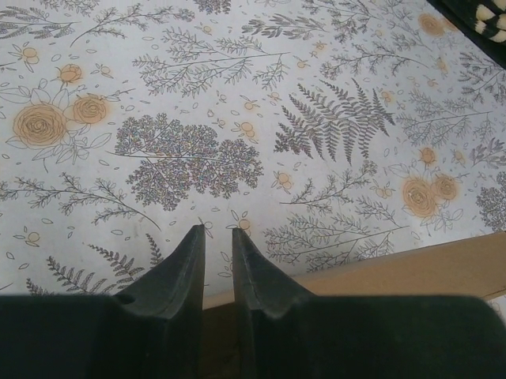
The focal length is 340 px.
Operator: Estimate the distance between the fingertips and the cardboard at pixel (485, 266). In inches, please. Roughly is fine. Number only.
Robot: 5
